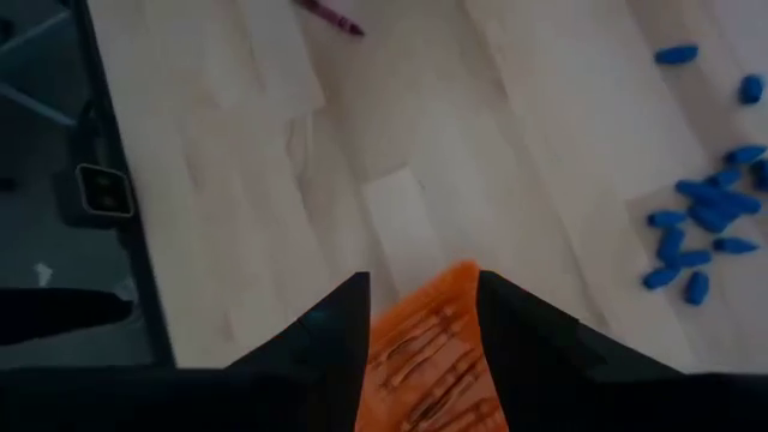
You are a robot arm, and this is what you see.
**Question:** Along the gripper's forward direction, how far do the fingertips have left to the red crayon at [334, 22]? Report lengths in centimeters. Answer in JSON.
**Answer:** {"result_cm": 28.4}

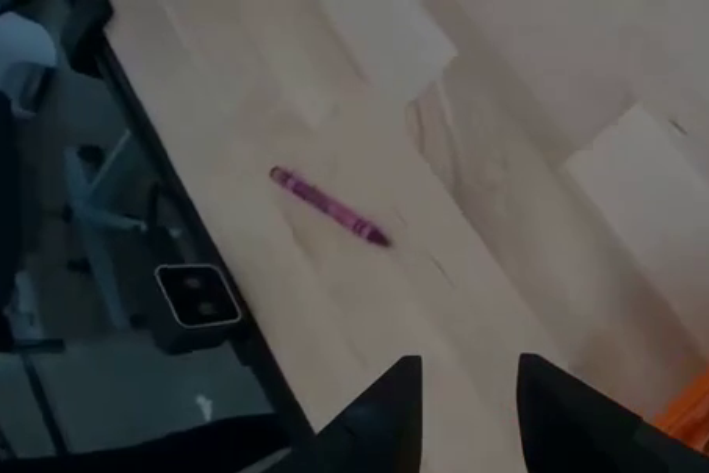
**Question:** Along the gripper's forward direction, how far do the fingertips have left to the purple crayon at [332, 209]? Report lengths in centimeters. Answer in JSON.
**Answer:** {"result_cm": 19.2}

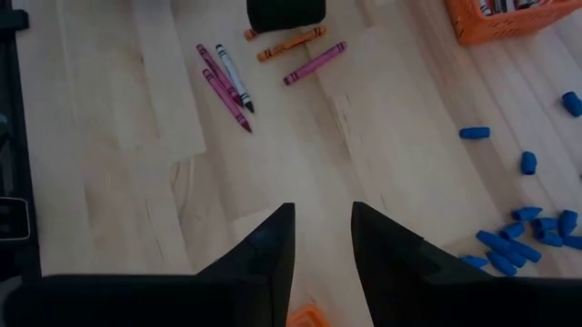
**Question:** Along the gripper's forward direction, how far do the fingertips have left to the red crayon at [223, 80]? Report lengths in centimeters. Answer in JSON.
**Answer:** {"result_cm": 24.2}

